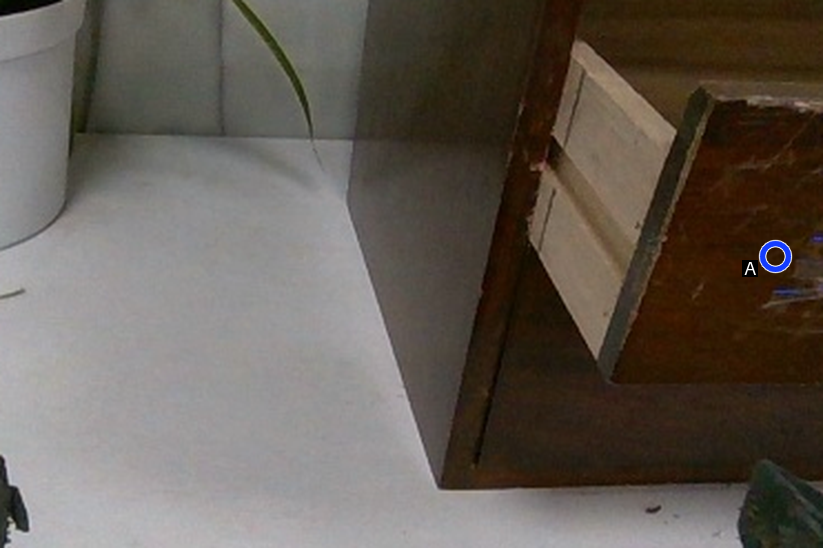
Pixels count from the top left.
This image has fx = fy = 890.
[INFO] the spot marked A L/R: Right
